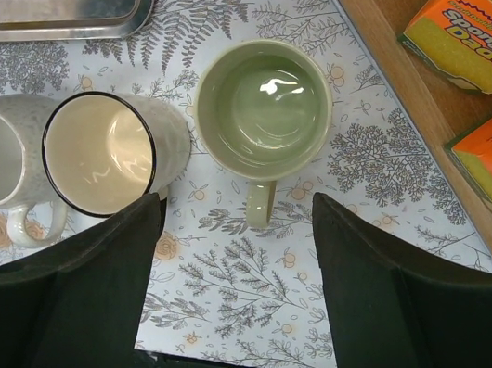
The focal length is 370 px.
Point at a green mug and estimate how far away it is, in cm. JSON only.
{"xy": [264, 102], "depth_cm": 30.5}
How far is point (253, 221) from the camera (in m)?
0.248
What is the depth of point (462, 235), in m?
0.296
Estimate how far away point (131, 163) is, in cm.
33.8
